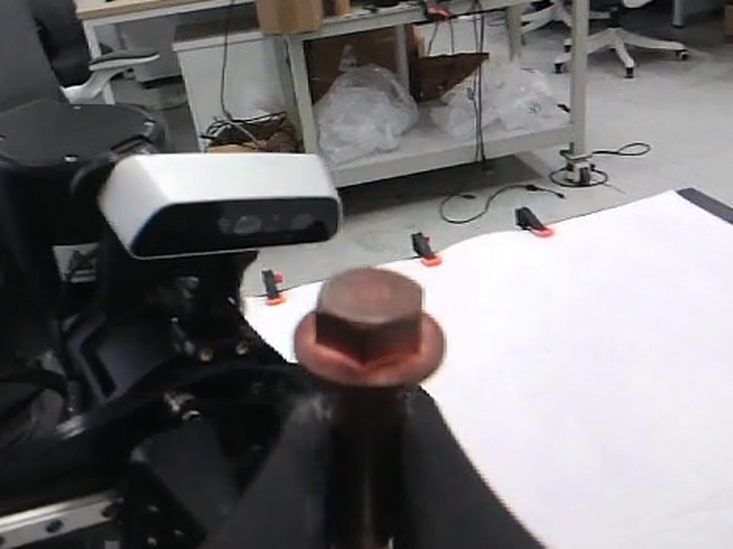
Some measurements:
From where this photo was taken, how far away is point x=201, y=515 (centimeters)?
18.3 centimeters.
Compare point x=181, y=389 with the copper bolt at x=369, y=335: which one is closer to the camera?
The copper bolt at x=369, y=335.
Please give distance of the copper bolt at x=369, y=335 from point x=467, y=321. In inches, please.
23.1 inches.
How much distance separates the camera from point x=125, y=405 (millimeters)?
205 millimeters.
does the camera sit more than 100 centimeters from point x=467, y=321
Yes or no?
No.
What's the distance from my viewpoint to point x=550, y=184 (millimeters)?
2579 millimeters.
